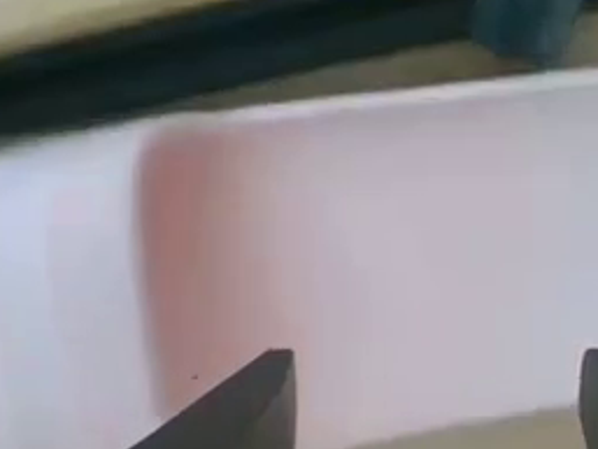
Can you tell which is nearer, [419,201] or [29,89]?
[419,201]

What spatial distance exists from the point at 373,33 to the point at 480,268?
0.067 metres

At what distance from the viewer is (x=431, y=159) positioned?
188 mm

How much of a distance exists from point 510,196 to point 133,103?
0.108 m

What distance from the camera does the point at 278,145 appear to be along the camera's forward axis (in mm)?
192

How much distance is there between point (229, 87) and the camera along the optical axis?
213mm

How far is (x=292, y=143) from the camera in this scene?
19.2 cm

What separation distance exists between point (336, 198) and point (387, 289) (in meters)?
0.026

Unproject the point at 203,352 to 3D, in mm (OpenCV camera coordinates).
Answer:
(-22, 31, 183)

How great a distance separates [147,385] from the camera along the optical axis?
0.597ft

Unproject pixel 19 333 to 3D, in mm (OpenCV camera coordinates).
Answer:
(-67, 27, 191)

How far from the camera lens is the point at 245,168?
19.0 cm

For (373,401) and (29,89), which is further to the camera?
(29,89)

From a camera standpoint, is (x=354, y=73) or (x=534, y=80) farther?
(x=354, y=73)

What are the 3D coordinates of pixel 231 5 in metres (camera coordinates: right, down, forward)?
(-0.017, -0.057, 0.204)

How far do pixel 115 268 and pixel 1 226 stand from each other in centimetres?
3.3

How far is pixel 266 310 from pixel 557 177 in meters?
0.079

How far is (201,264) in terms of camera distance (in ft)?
0.606

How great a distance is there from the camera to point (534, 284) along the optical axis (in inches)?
7.07

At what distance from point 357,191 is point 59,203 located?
0.072 m

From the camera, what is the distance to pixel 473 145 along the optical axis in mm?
186
